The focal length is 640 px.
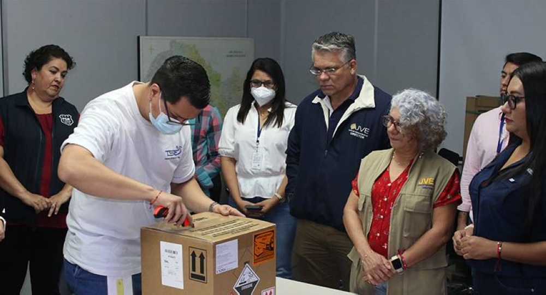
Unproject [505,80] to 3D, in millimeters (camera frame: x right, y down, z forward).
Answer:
(1216, -353, 3373)

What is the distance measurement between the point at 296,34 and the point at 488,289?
12.7 ft

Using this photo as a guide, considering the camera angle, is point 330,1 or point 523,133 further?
point 330,1

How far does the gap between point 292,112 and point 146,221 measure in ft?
6.23

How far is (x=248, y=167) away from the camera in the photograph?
385 cm

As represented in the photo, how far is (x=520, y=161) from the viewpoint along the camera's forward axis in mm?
2316

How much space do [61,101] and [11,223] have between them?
0.73 meters

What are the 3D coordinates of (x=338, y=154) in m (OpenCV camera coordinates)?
(0.32, 0.03, 3.14)

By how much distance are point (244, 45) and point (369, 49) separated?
1.06m

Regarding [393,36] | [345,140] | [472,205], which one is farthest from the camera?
[393,36]

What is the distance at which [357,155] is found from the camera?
3088mm

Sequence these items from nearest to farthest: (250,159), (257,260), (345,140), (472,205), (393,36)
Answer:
1. (257,260)
2. (472,205)
3. (345,140)
4. (250,159)
5. (393,36)

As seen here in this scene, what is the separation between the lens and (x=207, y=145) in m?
4.23

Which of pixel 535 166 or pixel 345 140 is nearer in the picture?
pixel 535 166

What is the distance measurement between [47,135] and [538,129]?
8.17ft

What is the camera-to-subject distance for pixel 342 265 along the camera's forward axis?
317cm

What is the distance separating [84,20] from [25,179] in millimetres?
1267

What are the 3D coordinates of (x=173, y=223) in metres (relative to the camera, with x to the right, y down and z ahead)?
(-0.30, 0.23, 1.98)

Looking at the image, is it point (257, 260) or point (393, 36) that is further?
point (393, 36)

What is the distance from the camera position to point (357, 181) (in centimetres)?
286

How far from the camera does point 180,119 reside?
2096mm

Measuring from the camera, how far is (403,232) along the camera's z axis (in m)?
2.67

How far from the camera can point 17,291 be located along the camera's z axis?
11.5 ft
